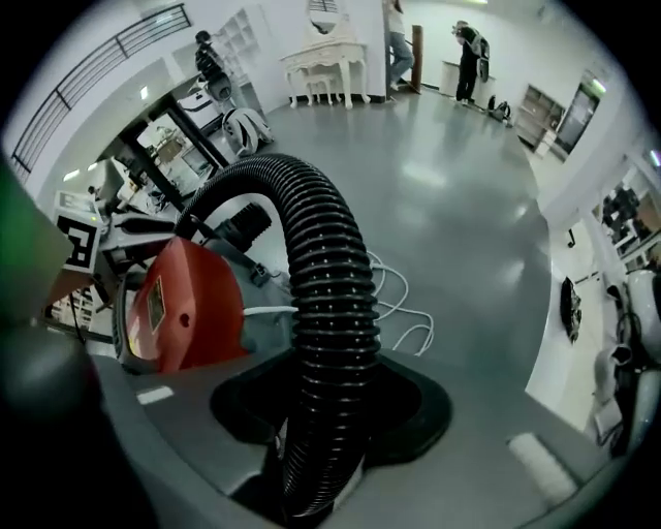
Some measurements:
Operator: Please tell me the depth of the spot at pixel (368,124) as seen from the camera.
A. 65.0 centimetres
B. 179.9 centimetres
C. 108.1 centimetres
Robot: C
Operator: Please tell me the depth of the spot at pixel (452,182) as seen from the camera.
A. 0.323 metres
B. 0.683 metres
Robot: B
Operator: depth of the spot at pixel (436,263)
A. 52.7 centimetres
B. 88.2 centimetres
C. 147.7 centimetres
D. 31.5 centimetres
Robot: A
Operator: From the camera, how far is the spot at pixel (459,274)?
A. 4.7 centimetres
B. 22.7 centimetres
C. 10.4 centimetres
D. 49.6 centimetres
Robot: D
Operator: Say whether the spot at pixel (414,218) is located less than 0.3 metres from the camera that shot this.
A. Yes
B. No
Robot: B
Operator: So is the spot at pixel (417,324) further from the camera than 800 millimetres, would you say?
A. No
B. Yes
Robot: A
